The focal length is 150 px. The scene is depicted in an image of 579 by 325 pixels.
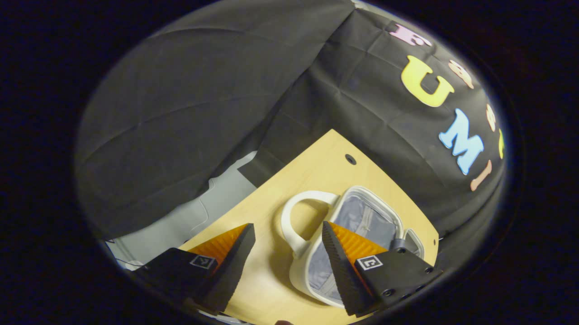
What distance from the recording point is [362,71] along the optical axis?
653mm

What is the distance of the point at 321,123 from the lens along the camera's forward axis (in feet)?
3.233

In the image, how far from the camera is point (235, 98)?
60.9cm

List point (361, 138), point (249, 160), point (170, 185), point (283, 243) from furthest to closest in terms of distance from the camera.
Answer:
point (249, 160) > point (361, 138) > point (170, 185) > point (283, 243)

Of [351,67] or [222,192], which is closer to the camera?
[351,67]

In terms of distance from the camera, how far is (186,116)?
44.2 cm

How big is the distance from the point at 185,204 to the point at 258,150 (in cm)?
89.2

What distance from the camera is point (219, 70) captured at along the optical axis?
1.282ft

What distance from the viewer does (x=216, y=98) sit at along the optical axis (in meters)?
0.513

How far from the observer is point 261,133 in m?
1.188

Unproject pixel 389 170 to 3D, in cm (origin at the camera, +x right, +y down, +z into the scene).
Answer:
(69.4, 3.2, 82.8)

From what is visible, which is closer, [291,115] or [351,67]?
[351,67]

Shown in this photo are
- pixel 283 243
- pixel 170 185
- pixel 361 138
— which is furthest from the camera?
pixel 361 138

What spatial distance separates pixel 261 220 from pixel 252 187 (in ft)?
3.256

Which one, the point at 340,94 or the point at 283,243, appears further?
the point at 340,94

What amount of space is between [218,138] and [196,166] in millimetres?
235

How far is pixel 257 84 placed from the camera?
0.644m

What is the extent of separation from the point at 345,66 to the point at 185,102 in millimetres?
964

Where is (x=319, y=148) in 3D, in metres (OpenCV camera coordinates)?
(0.116, -0.080, 0.533)

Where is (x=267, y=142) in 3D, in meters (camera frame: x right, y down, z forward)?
(-0.199, -0.260, 1.329)

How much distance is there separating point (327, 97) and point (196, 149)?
0.899m

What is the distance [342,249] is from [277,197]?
0.237 metres

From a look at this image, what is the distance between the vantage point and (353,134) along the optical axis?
34.85 inches
